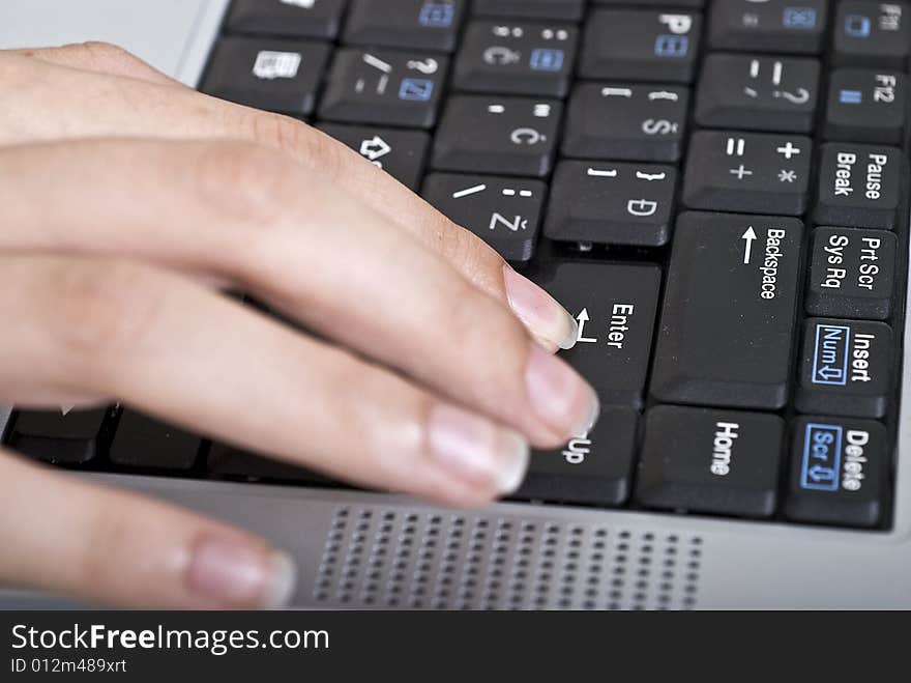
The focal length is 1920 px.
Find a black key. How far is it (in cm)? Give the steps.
Position in the image: (730, 312)
Endpoints: (713, 403), (746, 217)
Span in the image = sqrt((746 - 713)^2 + (403 - 217)^2) = 189 px
Physical span ≈ 2.9 cm
Distance from the camera = focal length * physical span / span in the image = 1920 * 2.9 / 189 = 29.5 cm
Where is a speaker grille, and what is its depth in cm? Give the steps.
Position in the image: (499, 563)
Endpoints: (322, 557), (698, 569)
Span in the image = sqrt((698 - 322)^2 + (569 - 557)^2) = 376 px
Physical span ≈ 5.4 cm
Distance from the camera = focal length * physical span / span in the image = 1920 * 5.4 / 376 = 27.6 cm
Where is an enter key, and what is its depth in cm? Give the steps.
Position in the image: (609, 323)
Endpoints: (590, 262), (634, 407)
Span in the image = sqrt((634 - 590)^2 + (407 - 262)^2) = 152 px
Physical span ≈ 2.4 cm
Distance from the camera = focal length * physical span / span in the image = 1920 * 2.4 / 152 = 30.3 cm
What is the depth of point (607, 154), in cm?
32.2
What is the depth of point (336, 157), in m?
0.299
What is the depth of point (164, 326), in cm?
26.0
